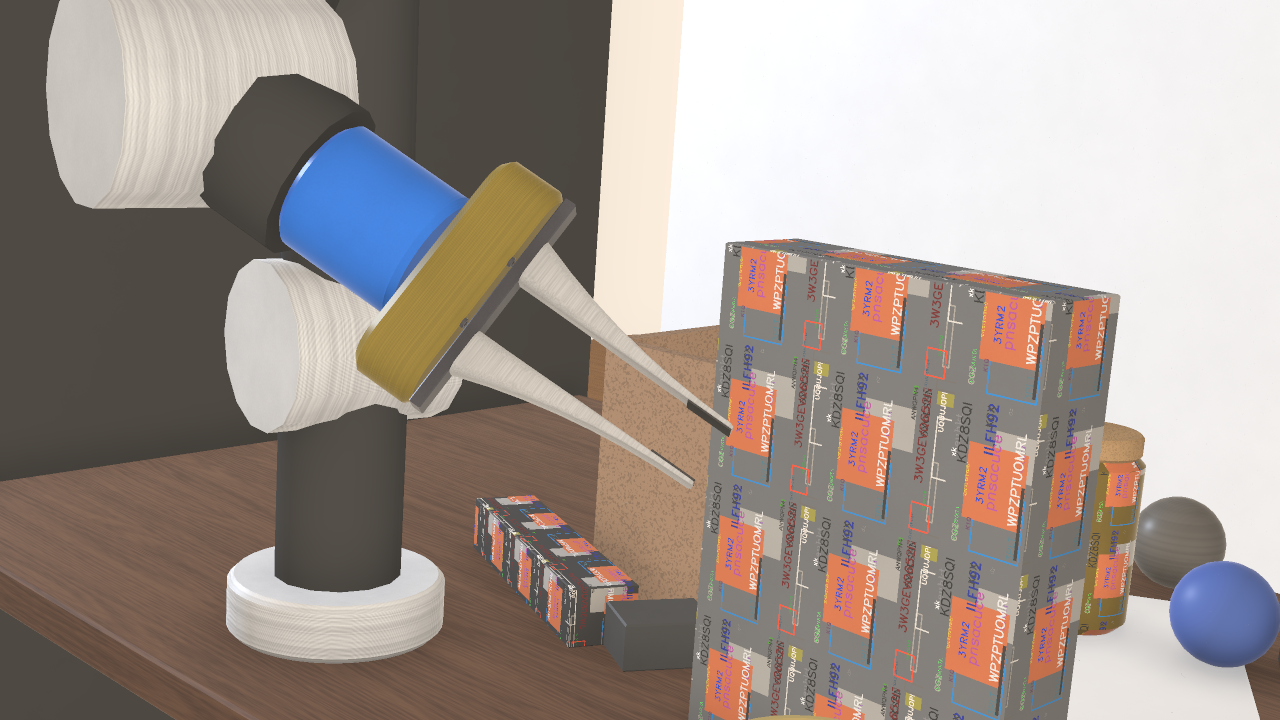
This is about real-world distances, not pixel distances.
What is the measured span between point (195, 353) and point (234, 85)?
27.00 inches

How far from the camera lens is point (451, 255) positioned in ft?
2.300

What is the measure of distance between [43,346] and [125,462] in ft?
0.406

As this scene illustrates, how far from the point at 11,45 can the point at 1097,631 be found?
874mm

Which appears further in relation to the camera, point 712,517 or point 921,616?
point 712,517

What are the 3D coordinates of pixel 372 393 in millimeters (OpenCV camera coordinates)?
(-153, 19, 927)

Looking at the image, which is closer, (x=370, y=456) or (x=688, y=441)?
(x=370, y=456)

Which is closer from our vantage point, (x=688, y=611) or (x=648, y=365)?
(x=648, y=365)

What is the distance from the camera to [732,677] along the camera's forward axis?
0.858m

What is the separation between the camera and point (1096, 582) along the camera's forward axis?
1054 millimetres

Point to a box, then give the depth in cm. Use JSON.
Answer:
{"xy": [550, 566], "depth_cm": 101.5}

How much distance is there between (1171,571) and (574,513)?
0.445 meters

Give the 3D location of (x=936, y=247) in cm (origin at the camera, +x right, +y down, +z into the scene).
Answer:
(28.0, -10.6, 152.7)

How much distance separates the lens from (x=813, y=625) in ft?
2.671

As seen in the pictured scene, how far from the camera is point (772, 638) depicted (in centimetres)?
83.5

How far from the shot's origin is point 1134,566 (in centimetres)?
122.6

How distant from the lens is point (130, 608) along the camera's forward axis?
0.998m

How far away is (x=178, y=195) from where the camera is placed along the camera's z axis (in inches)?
28.11
